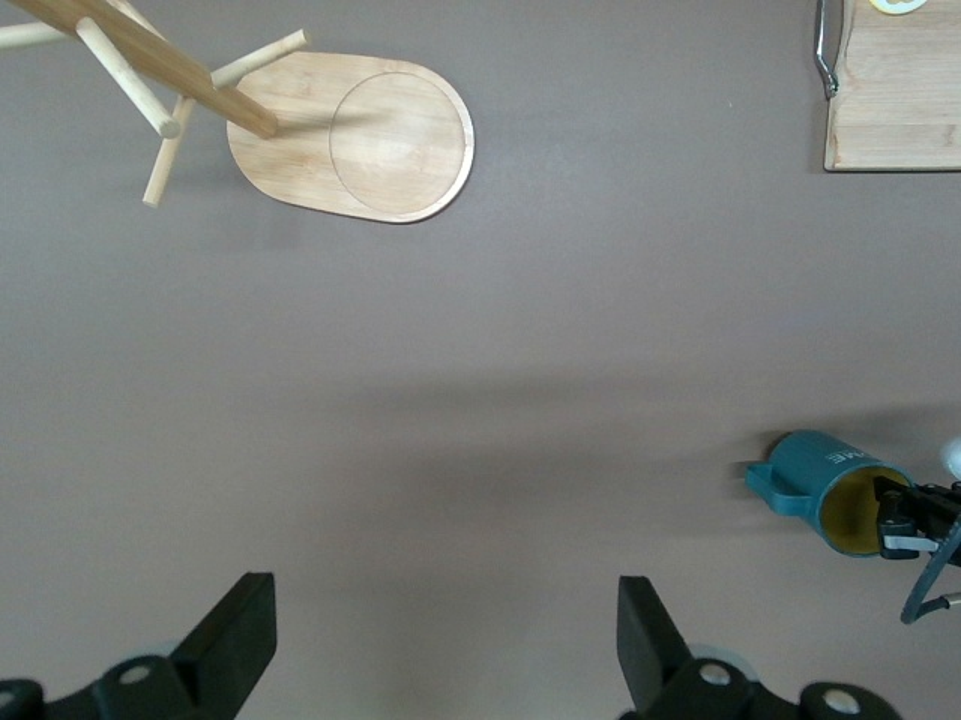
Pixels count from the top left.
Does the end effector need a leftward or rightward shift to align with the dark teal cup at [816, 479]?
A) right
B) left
A)
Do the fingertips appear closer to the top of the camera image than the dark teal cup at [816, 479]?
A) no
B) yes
A)
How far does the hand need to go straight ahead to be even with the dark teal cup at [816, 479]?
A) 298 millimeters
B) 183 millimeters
A)
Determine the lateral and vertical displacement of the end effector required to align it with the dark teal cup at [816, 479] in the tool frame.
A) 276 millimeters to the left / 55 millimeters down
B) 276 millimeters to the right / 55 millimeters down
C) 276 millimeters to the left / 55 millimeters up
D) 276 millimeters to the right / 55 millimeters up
B)
